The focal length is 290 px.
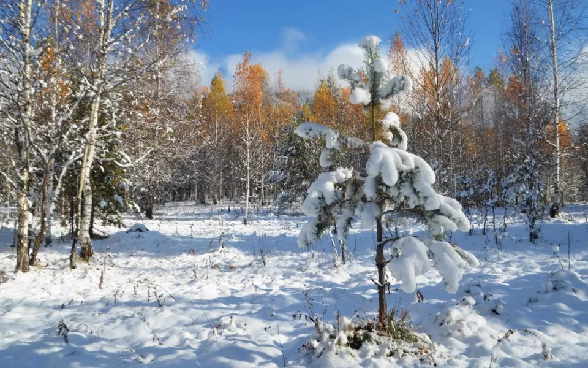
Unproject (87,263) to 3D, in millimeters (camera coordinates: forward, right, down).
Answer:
(6867, -4897, 1879)

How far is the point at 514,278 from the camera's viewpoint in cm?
523

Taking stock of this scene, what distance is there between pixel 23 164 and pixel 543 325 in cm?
936

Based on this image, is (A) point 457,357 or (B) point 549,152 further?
(B) point 549,152

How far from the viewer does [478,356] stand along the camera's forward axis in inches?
116

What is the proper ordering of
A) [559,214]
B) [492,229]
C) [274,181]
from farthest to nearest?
[274,181], [559,214], [492,229]

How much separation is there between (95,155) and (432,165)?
34.5 feet

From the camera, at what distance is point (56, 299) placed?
501 centimetres

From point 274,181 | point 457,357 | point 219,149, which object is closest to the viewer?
point 457,357

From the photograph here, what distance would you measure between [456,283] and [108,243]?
10.1 m

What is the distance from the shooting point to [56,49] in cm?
615

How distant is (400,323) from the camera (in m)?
3.33

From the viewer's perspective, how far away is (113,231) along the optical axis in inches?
478

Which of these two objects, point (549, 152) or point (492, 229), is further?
point (549, 152)

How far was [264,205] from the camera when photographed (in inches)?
1056

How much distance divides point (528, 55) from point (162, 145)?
1561 cm

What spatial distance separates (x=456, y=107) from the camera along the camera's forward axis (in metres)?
14.1

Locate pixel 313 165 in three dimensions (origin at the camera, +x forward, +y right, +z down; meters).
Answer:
(17.23, 1.18, -1.07)

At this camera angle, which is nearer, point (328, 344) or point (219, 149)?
point (328, 344)

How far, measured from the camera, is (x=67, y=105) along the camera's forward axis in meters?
6.23

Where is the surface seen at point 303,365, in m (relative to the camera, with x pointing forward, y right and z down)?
(3.01, 0.10, 1.88)

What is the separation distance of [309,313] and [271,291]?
1.14 meters

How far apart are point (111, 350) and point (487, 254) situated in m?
7.58
